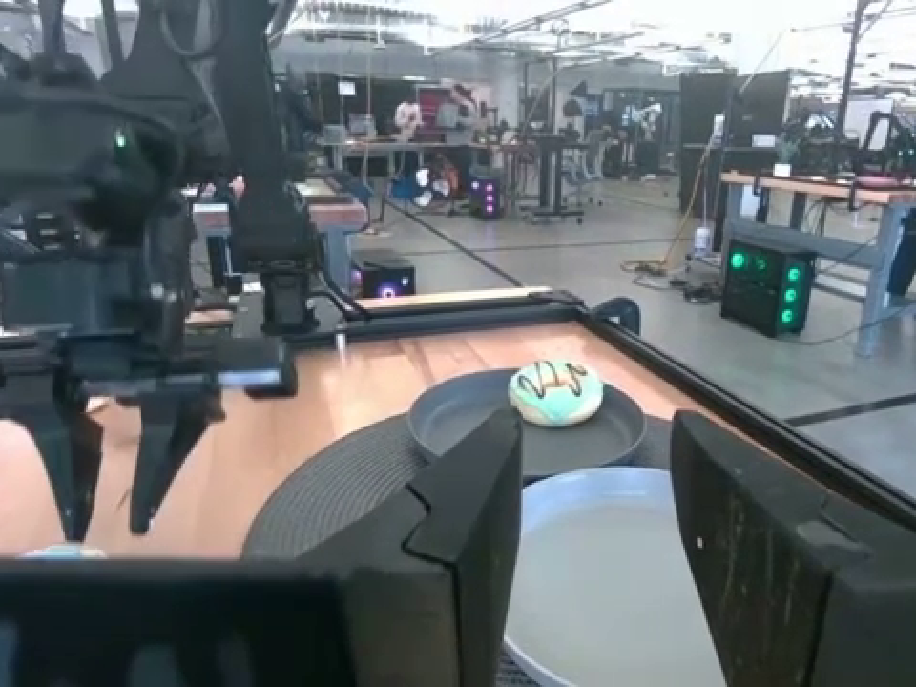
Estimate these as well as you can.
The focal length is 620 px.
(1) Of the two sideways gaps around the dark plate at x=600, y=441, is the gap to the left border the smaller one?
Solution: no
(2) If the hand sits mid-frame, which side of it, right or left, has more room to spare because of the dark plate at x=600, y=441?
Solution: left
